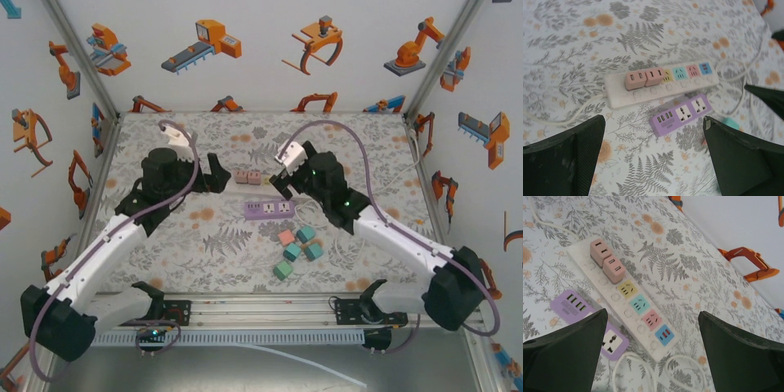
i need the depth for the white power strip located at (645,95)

Approx. 36.9 cm.

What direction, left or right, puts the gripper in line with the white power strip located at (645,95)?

Left.

